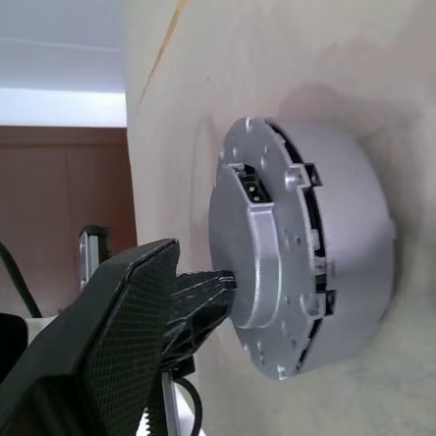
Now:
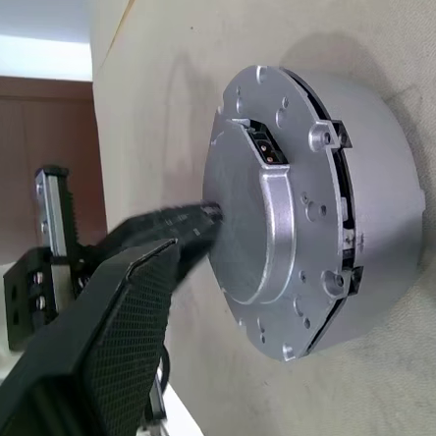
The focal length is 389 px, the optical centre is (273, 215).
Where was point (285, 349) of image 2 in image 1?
[279, 368]
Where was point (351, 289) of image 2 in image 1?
[327, 310]
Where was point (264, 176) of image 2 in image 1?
[251, 213]
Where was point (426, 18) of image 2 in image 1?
[389, 70]
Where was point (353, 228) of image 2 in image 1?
[324, 256]
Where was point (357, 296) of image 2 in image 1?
[335, 316]
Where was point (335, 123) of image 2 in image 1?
[307, 165]
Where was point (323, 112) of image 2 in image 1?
[298, 156]
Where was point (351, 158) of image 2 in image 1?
[320, 195]
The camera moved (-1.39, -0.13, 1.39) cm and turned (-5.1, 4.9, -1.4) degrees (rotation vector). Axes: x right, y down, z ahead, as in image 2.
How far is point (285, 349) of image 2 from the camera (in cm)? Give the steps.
Same point in image 1: (279, 368)
Lens distortion: small
Corrected for the turn = (279, 368) rotated by (5.1, -4.9, 1.4) degrees = (243, 329)
Parallax in x = 243 - 285 = -42 px
Pixels from centre = 243 - 273 = -30 px
Depth = (focal length × move right - pixels from centre × move ahead) / parallax = (389 × (-1.39) - (-30) × 1.39) / (-42) = (-540.71 - (-41.7)) / (-42) = -499.01 / (-42) = 11.9 cm
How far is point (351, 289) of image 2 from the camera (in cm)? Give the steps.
Same point in image 1: (327, 310)
Lens distortion: small
Corrected for the turn = (327, 310) rotated by (5.1, -4.9, 1.4) degrees = (291, 274)
Parallax in x = 291 - 351 = -60 px
Pixels from centre = 291 - 273 = 18 px
Depth = (focal length × move right - pixels from centre × move ahead) / parallax = (389 × (-1.39) - 18 × 1.39) / (-60) = (-540.71 - 25.02) / (-60) = -565.73 / (-60) = 9.4 cm
